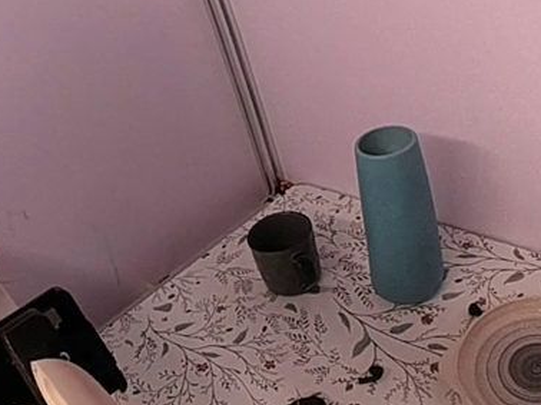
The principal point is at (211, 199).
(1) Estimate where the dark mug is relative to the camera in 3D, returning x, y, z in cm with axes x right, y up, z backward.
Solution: (9.7, -9.8, -63.8)
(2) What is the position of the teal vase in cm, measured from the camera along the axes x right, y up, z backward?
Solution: (20.4, -1.0, -50.6)
